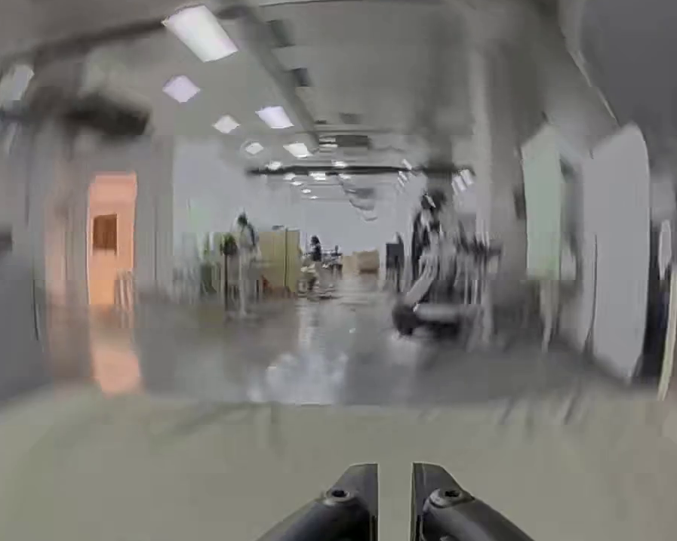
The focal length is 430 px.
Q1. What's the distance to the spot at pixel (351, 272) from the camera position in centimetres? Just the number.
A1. 532

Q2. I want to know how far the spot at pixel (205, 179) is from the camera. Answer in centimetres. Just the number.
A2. 560

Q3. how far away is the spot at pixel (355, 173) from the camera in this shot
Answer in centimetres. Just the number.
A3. 533

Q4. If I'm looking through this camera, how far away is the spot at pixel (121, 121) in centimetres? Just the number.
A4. 570

